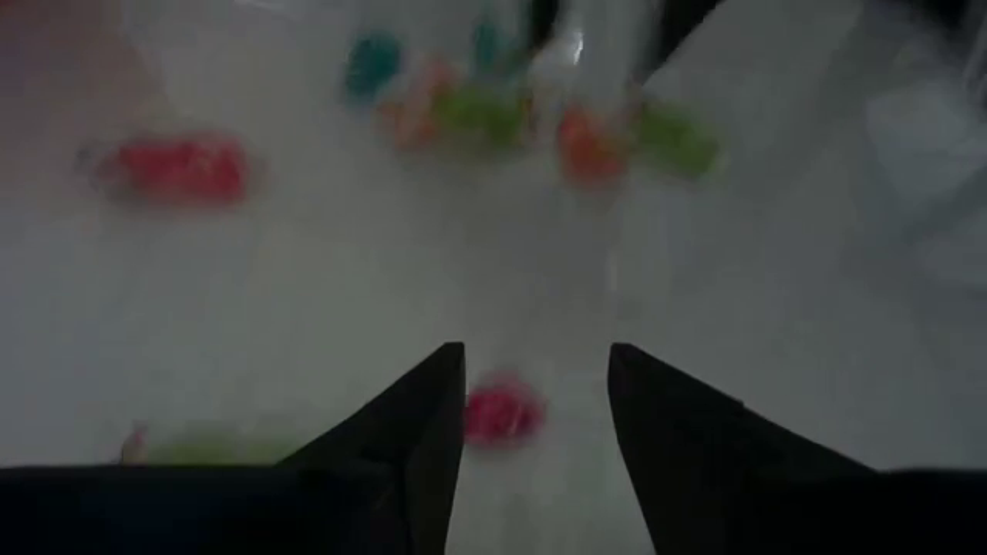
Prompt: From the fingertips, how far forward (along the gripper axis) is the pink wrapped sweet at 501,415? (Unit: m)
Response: 0.05 m

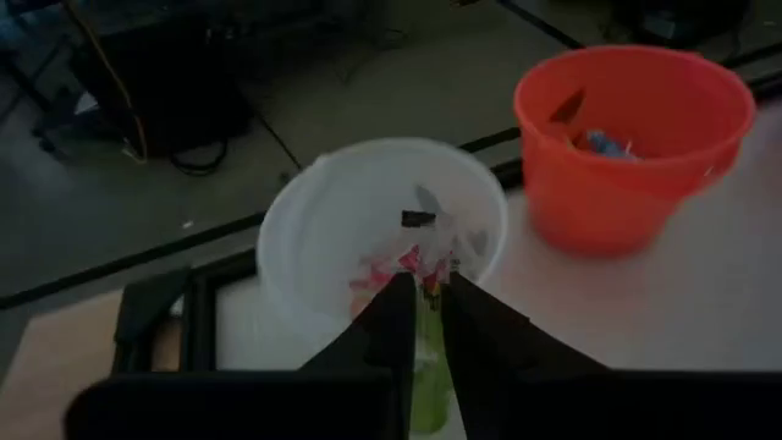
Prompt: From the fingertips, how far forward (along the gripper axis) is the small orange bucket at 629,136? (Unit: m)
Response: 0.25 m

